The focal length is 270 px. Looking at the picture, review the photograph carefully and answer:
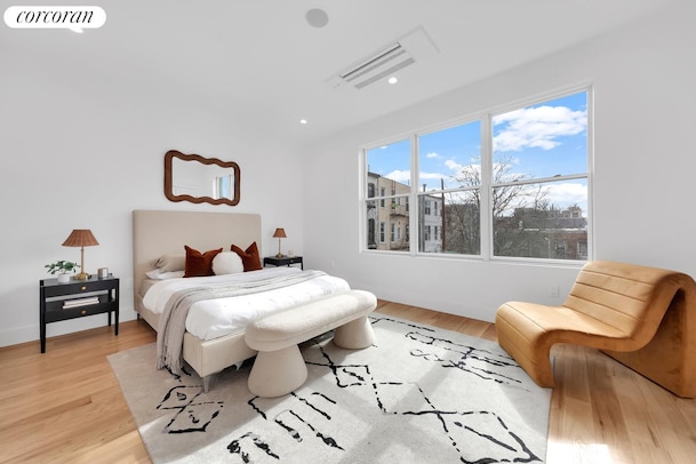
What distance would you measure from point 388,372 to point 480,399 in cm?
65

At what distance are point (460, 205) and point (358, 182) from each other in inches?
64.1

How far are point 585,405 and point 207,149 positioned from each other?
4.76 metres

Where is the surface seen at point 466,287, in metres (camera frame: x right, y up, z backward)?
(1.47, -0.68, -3.39)

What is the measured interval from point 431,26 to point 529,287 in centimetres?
273

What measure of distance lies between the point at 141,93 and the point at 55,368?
120 inches

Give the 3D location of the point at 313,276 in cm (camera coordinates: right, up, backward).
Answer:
(-38, -49, -304)

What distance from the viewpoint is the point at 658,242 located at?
2.30 meters

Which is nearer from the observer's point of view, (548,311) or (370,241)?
(548,311)

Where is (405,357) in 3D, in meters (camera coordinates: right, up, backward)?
(0.49, -1.07, -2.37)

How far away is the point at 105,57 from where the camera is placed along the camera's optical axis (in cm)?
270

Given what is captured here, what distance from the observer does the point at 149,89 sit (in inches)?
133

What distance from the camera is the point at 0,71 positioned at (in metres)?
2.57

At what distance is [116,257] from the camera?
10.4 ft

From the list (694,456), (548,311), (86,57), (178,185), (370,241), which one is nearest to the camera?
(694,456)

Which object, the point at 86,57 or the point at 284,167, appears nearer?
the point at 86,57

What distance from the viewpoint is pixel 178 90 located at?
341cm

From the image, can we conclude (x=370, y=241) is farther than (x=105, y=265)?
Yes

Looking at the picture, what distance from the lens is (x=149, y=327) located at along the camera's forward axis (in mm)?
3096

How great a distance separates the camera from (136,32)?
235 cm

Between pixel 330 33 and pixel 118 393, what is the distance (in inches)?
127

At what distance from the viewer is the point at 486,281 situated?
3.24 metres

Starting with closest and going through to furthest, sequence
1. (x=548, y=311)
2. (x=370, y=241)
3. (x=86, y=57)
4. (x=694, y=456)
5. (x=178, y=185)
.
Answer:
(x=694, y=456), (x=548, y=311), (x=86, y=57), (x=178, y=185), (x=370, y=241)
